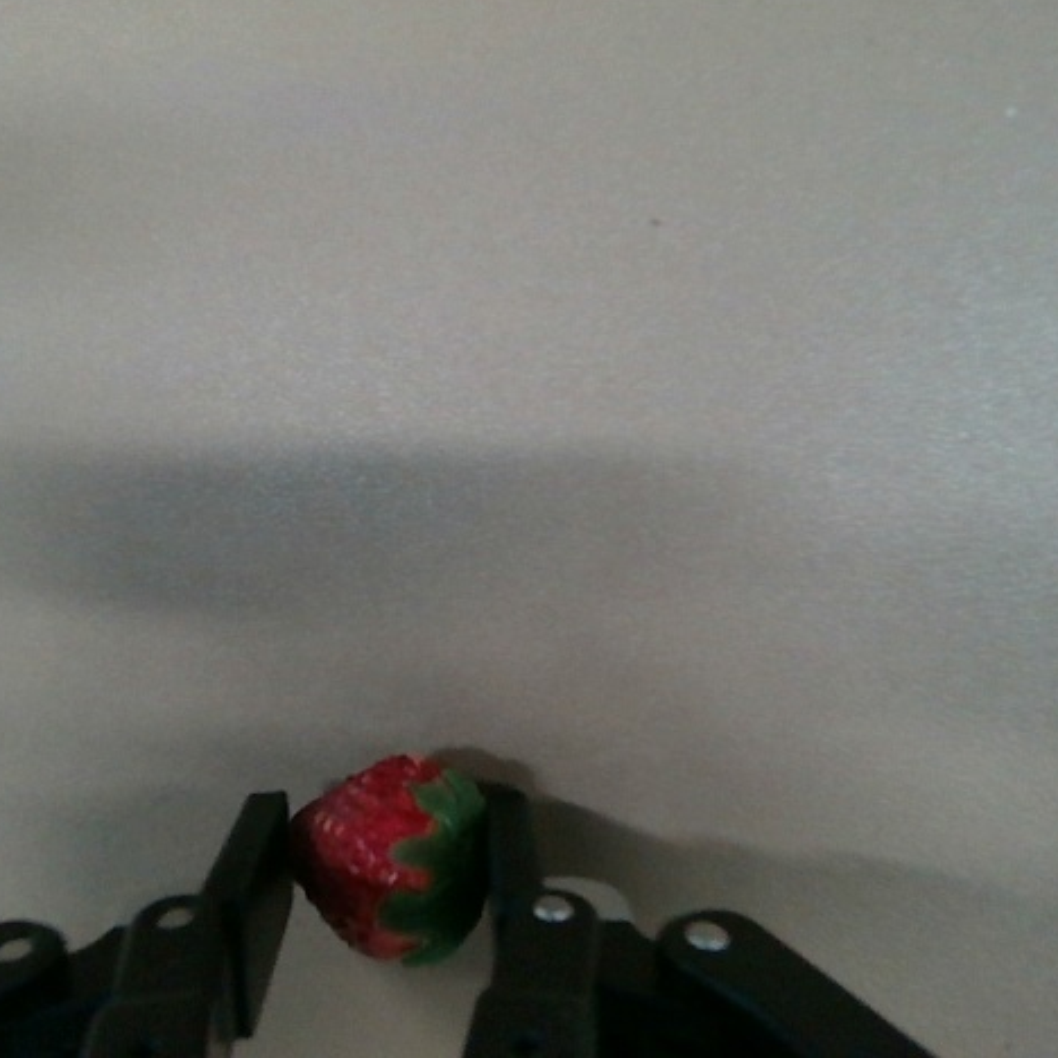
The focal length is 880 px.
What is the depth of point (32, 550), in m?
0.183
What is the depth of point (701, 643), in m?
0.144
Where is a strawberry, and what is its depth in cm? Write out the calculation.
Position in the image: (385, 853)
Endpoints: (387, 758), (387, 957)
Size in pixels = 957 - 758 = 199 px
Actual size: about 3.0 cm
Distance from the camera = focal length * actual size / size in pixels = 880 * 3.0 / 199 = 13.3 cm
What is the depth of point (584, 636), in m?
0.149
